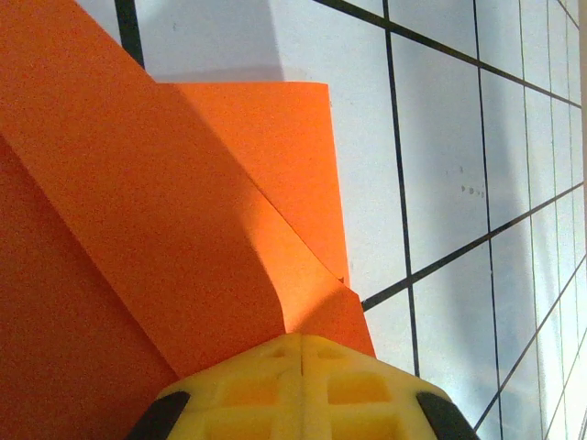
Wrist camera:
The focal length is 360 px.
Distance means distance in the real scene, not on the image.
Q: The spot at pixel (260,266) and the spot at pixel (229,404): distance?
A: Roughly 3.0 centimeters
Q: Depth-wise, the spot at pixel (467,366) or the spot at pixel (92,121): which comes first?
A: The spot at pixel (92,121)
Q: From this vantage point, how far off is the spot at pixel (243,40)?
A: Roughly 9.0 centimeters
